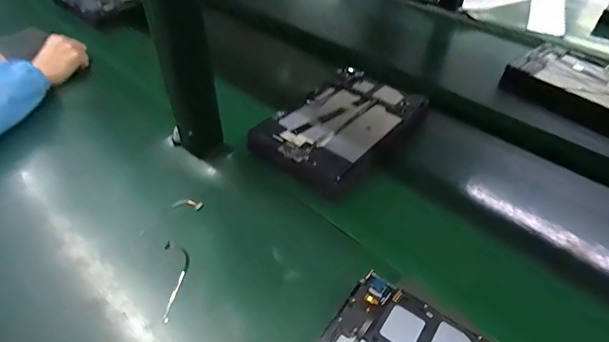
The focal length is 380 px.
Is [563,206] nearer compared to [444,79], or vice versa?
[563,206]

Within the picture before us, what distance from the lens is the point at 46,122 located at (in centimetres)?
59.8

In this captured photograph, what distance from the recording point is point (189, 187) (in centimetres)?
46.0

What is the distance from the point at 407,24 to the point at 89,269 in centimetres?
111.2

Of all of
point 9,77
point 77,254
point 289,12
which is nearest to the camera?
point 77,254

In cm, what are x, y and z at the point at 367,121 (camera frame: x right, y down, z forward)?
(8.9, -7.0, 53.5)

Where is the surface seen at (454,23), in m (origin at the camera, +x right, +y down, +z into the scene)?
(0.326, -0.320, 0.819)

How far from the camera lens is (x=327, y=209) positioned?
0.450m

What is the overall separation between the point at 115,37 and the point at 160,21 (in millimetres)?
473

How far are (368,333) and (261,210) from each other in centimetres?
18.2

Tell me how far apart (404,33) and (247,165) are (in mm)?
957

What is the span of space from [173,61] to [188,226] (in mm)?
194

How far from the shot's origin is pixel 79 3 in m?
0.901

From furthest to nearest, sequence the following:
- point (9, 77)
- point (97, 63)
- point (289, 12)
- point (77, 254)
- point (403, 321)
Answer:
point (289, 12), point (97, 63), point (9, 77), point (77, 254), point (403, 321)

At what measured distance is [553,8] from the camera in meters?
0.817

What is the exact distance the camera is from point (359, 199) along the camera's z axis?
46.4 centimetres

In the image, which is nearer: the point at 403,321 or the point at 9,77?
the point at 403,321

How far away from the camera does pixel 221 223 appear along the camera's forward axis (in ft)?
1.391

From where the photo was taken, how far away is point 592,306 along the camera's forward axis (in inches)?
16.28

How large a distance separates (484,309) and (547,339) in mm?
66

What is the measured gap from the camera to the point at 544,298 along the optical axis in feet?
1.430

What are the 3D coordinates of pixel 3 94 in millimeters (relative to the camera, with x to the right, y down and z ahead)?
(-407, -103, 511)

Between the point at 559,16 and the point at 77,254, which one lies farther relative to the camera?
the point at 559,16
